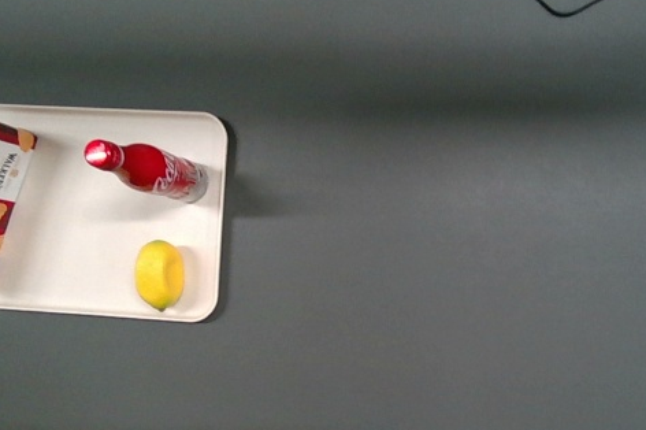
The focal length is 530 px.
**Question:** Would the bottle make it through a 10 centimeters-wide passage? Write 1 for yes and 0 for no.
**Answer:** 1

**Question:** Which has the larger depth value, the tray or the bottle? Answer in a sentence.
**Answer:** Of the tray and the bottle, the one farther from the camera is the tray.

**Question:** The tray @ x=78, y=230 from the bottle @ x=144, y=167, distance? Answer in a sentence.
**Answer:** The distance of the tray @ x=78, y=230 from the bottle @ x=144, y=167 is about 21.6 centimeters.

